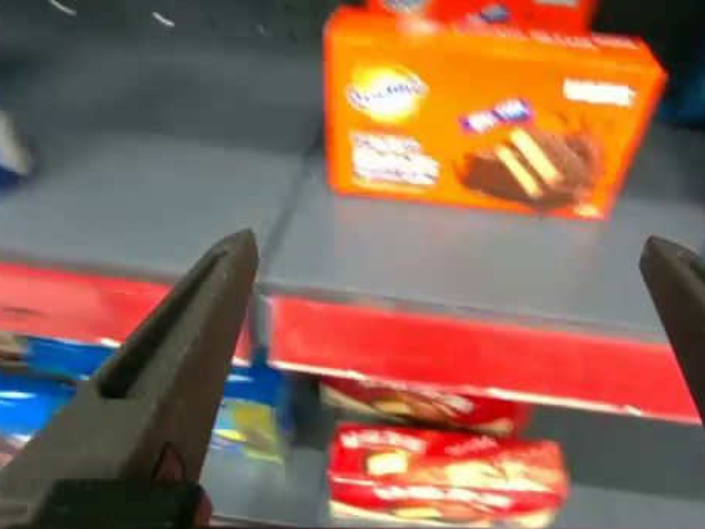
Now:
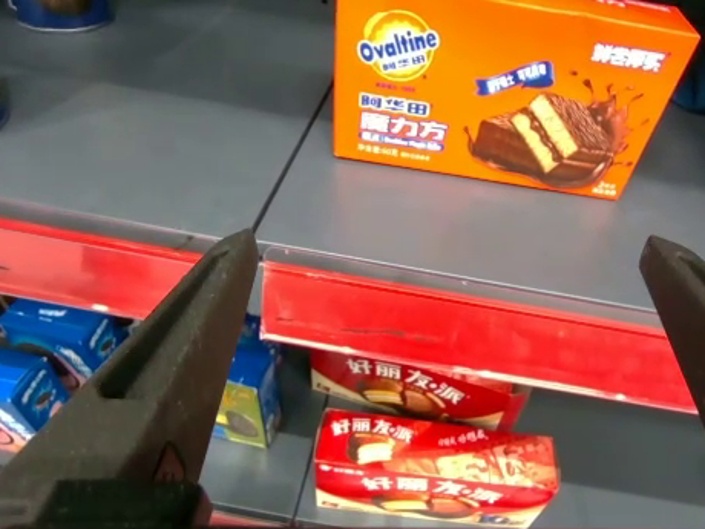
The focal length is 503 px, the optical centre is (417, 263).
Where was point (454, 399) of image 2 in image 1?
[460, 407]
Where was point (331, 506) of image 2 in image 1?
[347, 516]
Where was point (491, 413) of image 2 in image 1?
[497, 419]
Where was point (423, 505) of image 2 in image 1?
[435, 512]
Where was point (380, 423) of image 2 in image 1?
[390, 435]
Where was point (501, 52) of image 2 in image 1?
[480, 93]
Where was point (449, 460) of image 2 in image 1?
[458, 468]
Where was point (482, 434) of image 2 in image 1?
[489, 441]
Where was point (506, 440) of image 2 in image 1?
[512, 447]
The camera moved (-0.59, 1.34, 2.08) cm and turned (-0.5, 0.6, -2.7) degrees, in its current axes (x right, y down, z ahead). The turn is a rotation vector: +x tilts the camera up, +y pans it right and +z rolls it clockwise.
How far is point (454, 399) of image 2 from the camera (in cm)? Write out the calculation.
Same point in image 1: (460, 407)
Lens distortion: small
Without the rotation = (460, 407) rotated by (0.5, -0.6, 2.7) degrees = (448, 404)
Disparity in x = 448 - 454 = -6 px, too small to triangulate
Depth by eye ≈ 60.0 cm
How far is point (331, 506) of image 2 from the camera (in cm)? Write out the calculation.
Same point in image 1: (347, 516)
Lens distortion: small
Without the rotation = (347, 516) rotated by (0.5, -0.6, 2.7) degrees = (330, 507)
Disparity in x = 330 - 331 = -1 px, too small to triangulate
Depth by eye ≈ 56.8 cm
